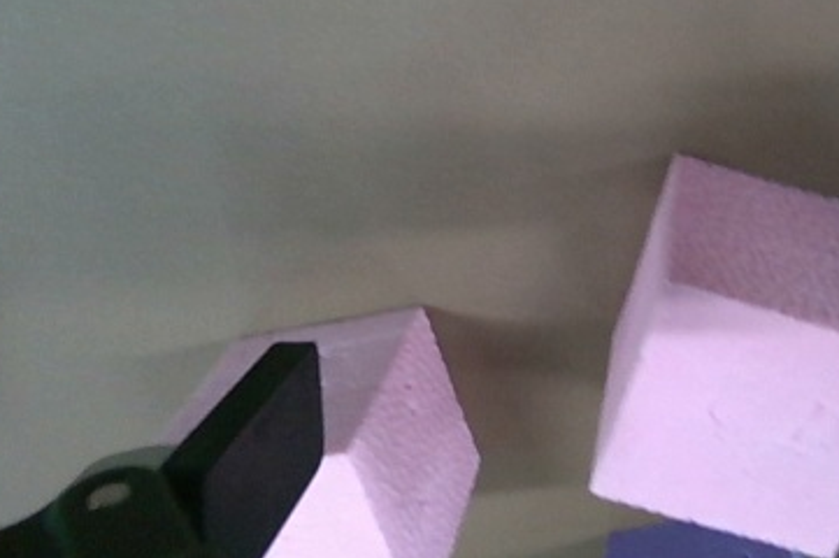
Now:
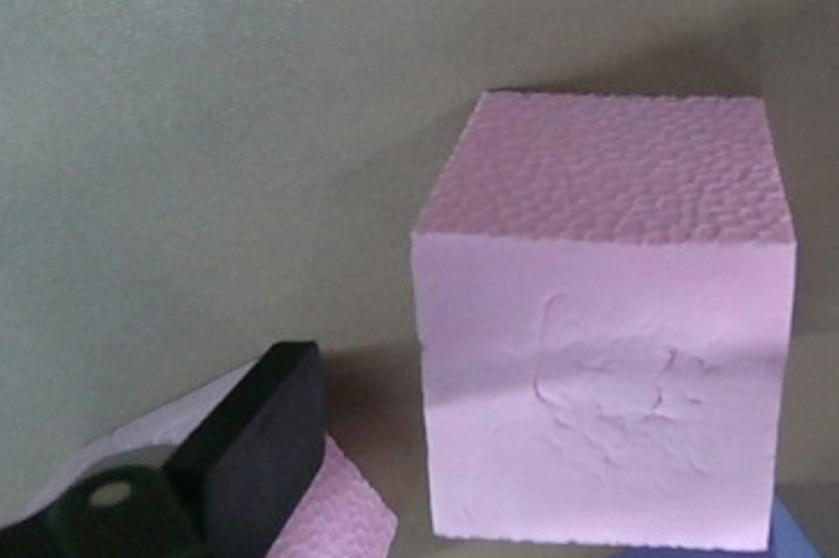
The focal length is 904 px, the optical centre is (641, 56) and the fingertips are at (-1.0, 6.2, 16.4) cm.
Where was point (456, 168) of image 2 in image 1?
[679, 226]
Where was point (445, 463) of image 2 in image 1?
[621, 443]
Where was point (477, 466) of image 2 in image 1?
[643, 451]
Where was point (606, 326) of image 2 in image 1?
[778, 376]
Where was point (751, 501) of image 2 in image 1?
[833, 524]
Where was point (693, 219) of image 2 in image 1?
out of view
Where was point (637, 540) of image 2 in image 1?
[730, 527]
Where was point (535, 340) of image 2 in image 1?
[724, 374]
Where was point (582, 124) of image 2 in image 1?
[759, 206]
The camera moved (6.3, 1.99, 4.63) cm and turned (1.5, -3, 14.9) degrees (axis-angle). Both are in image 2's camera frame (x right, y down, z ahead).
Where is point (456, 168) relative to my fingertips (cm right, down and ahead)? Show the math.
Same point in image 1: (679, 226)
Lens distortion: small
With the camera's turn undone = (679, 226) rotated by (-1.5, 3, -14.9) degrees = (772, 229)
Disparity in x = 772 − 456 = 316 px
Pixels from centre = 772 − 641 = 131 px
Depth = (focal length × move right − pixels from centre × move ahead) ÷ disparity = (904 × 6.3 − 131 × 4.63) ÷ 316 = (5695.2 − 606.53) ÷ 316 = 5088.67 ÷ 316 = 16.1 cm
Right of the camera = (x − centre x) × depth ÷ focal length = (456 − 641) × 16.1 ÷ 904 = -3.3 cm
Down from the camera = (y − centre y) × depth ÷ focal length = (168 − 56) × 16.1 ÷ 904 = 2.0 cm
Offset = (right, down, depth) − fingertips = (-3.3, 2.0, 16.1) − (-1.0, 6.2, 16.4) = (-2.3, -4.2, -0.3) cm
Between the fingers? no
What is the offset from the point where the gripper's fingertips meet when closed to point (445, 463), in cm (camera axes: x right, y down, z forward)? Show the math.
Same point in image 1: (621, 443)
Lens distortion: small
With the camera's turn undone = (621, 443) rotated by (-1.5, 3, -14.9) degrees = (773, 458)
Disparity in x = 773 − 445 = 328 px
Pixels from centre = 773 − 641 = 132 px
Depth = (focal length × move right − pixels from centre × move ahead) ÷ disparity = (904 × 6.3 − 132 × 4.63) ÷ 328 = (5695.2 − 611.16) ÷ 328 = 5084.04 ÷ 328 = 15.5 cm
Right of the camera = (x − centre x) × depth ÷ focal length = (445 − 641) × 15.5 ÷ 904 = -3.4 cm
Down from the camera = (y − centre y) × depth ÷ focal length = (463 − 56) × 15.5 ÷ 904 = 7.0 cm
Offset = (right, down, depth) − fingertips = (-3.4, 7.0, 15.5) − (-1.0, 6.2, 16.4) = (-2.4, 0.8, -0.9) cm
Between the fingers? maybe
